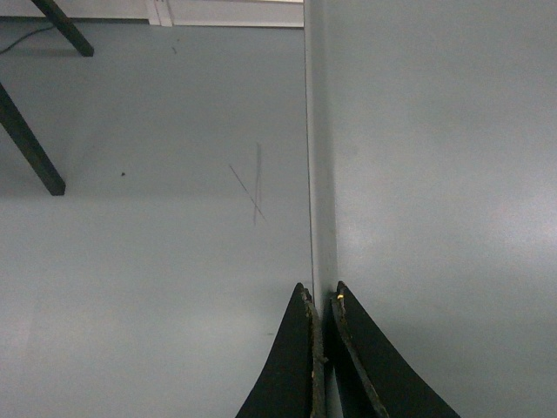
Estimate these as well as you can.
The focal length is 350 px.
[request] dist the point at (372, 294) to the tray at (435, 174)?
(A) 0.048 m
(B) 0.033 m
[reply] A
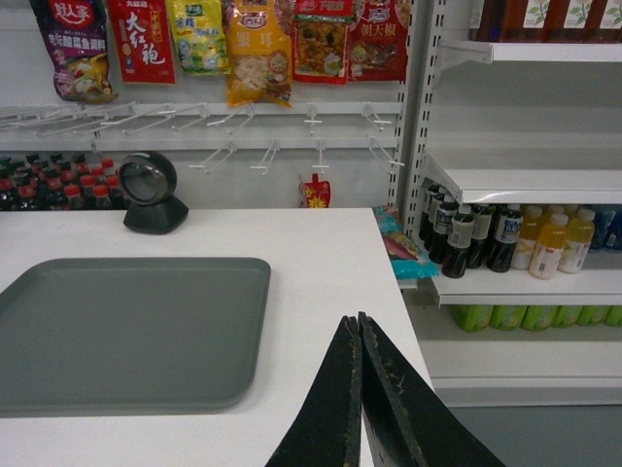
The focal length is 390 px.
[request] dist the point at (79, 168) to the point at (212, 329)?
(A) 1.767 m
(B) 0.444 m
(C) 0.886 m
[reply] C
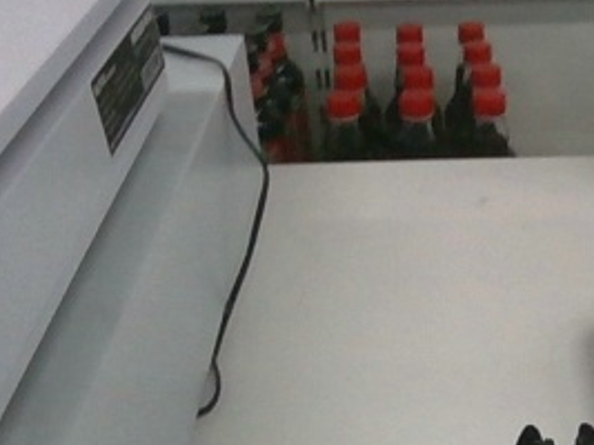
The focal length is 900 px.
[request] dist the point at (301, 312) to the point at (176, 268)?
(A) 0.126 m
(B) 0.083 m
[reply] A
